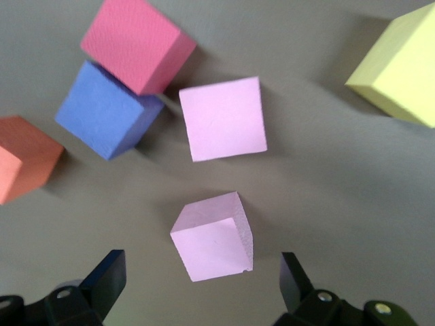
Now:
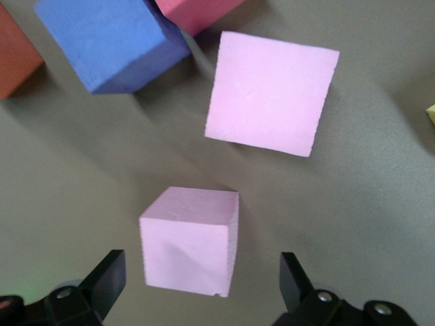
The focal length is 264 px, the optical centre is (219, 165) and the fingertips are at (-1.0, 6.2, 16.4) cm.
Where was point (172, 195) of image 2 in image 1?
[189, 210]
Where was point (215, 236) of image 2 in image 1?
[226, 227]
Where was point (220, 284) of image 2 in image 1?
[244, 262]
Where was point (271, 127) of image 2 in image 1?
[234, 140]
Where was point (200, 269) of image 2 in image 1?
[225, 256]
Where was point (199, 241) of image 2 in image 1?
[217, 235]
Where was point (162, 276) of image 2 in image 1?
[201, 271]
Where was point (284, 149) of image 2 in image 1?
[248, 151]
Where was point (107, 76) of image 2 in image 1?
[115, 145]
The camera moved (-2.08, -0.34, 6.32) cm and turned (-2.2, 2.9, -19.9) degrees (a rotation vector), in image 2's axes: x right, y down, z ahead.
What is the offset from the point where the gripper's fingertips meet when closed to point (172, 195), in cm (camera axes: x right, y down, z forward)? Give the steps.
Same point in image 1: (189, 210)
Lens distortion: small
With the camera's turn undone = (189, 210) rotated by (2.2, -2.9, 19.9) degrees = (164, 185)
Disparity in y = 185 − 195 = -10 px
Pixels from centre = 185 − 165 = 20 px
Depth = (focal length × move down − pixels from centre × move ahead) ÷ disparity = (264 × (-0.34) − 20 × 6.32) ÷ (-10) = (-89.76 − 126.4) ÷ (-10) = -216.16 ÷ (-10) = 21.6 cm
Right of the camera = (x − centre x) × depth ÷ focal length = (172 − 219) × 21.6 ÷ 264 = -3.8 cm
Down from the camera = (y − centre y) × depth ÷ focal length = (195 − 165) × 21.6 ÷ 264 = 2.5 cm
From the fingertips = (right, down, depth) − fingertips = (-3.8, 2.5, 21.6) − (-1.0, 6.2, 16.4) = (-2.8, -3.7, 5.2) cm
Would the fingertips close on that exact spot? no
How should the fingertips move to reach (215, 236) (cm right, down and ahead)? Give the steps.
Same point in image 1: (226, 227)
Lens distortion: small
With the camera's turn undone = (226, 227) rotated by (2.2, -2.9, 19.9) degrees = (193, 213)
Disparity in y = 213 − 236 = -23 px
Pixels from centre = 213 − 165 = 48 px
Depth = (focal length × move down − pixels from centre × move ahead) ÷ disparity = (264 × (-0.34) − 48 × 6.32) ÷ (-23) = (-89.76 − 303.36) ÷ (-23) = -393.12 ÷ (-23) = 17.1 cm
Right of the camera = (x − centre x) × depth ÷ focal length = (215 − 219) × 17.1 ÷ 264 = -0.3 cm
Down from the camera = (y − centre y) × depth ÷ focal length = (236 − 165) × 17.1 ÷ 264 = 4.6 cm
From the fingertips = (right, down, depth) − fingertips = (-0.3, 4.6, 17.1) − (-1.0, 6.2, 16.4) = (0.7, -1.6, 0.7) cm
Would the fingertips close on that exact spot? maybe
